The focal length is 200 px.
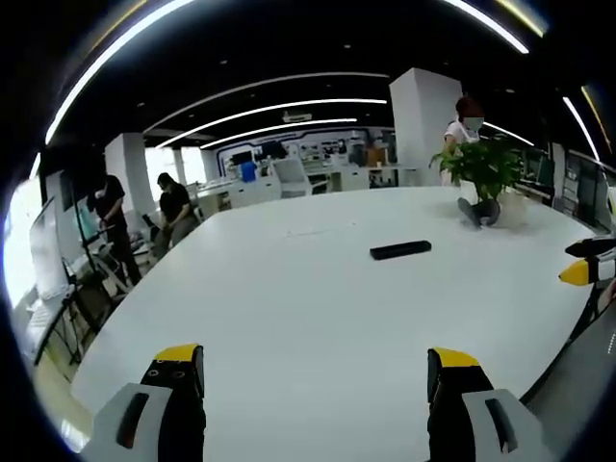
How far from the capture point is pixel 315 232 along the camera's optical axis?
0.61m

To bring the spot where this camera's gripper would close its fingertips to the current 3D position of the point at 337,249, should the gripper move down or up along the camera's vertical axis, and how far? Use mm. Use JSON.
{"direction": "up", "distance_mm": 45}

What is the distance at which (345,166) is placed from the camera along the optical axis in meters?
2.84

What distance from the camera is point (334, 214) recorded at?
75.2cm

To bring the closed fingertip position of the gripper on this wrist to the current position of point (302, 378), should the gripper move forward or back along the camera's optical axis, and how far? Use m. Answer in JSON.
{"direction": "forward", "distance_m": 0.077}

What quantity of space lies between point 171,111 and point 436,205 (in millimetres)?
4181

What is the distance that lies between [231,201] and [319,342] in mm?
2670

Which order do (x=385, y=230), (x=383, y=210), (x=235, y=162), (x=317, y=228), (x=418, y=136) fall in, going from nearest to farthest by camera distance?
1. (x=385, y=230)
2. (x=317, y=228)
3. (x=383, y=210)
4. (x=418, y=136)
5. (x=235, y=162)

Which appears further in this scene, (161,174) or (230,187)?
(230,187)

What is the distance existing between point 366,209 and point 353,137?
507.7 centimetres

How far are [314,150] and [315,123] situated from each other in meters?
0.94

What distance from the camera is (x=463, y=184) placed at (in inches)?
26.40

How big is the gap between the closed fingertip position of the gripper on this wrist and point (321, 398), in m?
0.12

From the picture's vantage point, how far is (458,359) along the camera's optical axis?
0.07 m

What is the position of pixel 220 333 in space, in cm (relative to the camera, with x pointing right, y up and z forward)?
(-15.4, -13.6, 27.5)

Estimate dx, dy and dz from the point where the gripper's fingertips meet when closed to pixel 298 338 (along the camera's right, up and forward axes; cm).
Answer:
(-2.5, -7.5, 13.7)

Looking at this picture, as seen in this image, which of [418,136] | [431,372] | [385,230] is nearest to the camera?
[431,372]

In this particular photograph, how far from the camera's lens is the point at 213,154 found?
4886 millimetres

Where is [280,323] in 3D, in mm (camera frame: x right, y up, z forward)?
(-57, -115, 289)

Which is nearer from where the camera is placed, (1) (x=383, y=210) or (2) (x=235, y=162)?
(1) (x=383, y=210)

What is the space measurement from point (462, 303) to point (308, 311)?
0.831 ft

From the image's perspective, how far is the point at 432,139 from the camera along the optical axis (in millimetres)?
2299

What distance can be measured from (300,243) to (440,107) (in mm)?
3152

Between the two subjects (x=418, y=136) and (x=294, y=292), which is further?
(x=418, y=136)

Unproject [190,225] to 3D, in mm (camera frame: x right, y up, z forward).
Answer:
(-1403, 239, 1900)

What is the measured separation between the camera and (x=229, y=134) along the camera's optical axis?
4.75 meters

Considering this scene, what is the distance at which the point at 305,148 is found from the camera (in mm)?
4761
